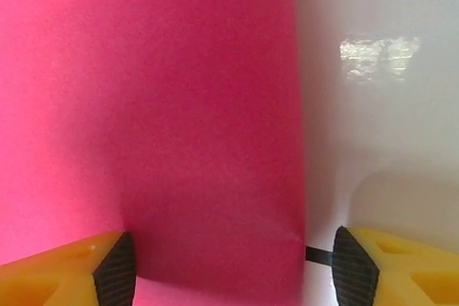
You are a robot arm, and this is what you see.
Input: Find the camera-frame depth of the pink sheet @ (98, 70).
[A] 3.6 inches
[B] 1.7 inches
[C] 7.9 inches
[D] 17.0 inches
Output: A
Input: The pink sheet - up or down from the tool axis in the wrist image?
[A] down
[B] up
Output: B
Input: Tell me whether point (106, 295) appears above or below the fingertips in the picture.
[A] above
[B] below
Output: B
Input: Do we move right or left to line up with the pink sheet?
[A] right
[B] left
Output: B
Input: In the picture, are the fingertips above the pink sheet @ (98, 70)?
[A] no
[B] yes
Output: A
